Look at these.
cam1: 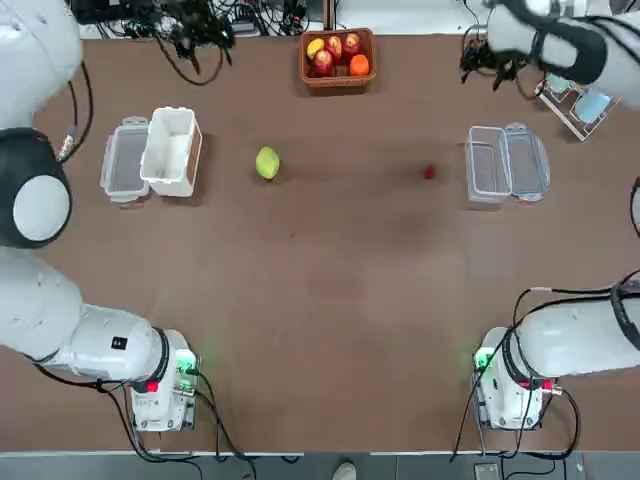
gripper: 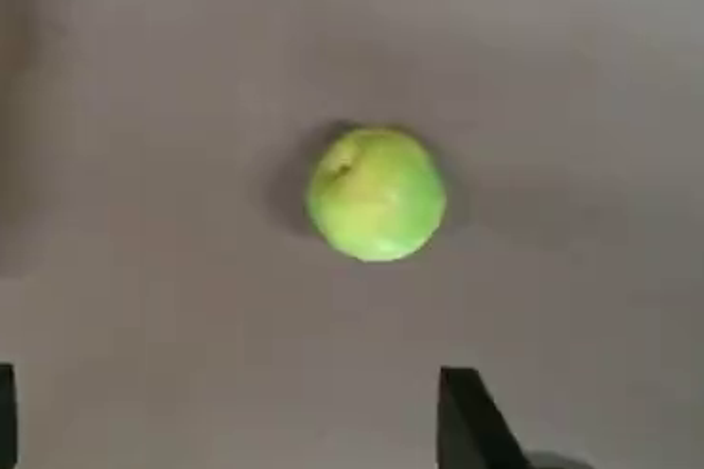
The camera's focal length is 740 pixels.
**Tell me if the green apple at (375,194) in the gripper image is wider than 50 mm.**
yes

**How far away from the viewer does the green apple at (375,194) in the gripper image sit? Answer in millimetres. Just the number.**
429

